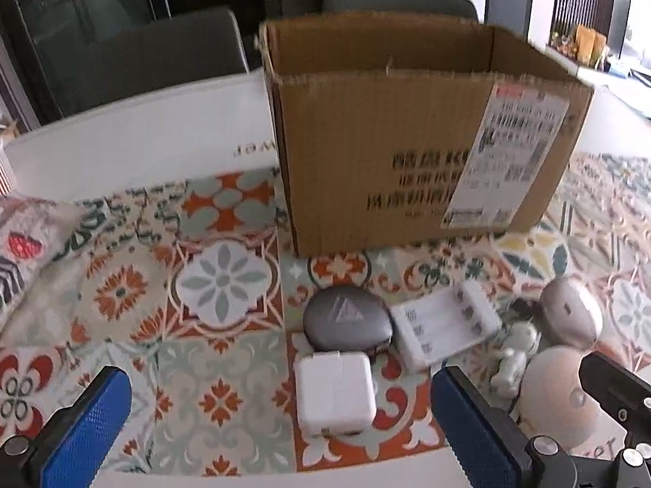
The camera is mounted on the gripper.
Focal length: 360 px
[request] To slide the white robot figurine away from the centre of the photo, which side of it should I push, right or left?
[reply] left
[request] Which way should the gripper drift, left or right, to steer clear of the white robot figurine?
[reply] left
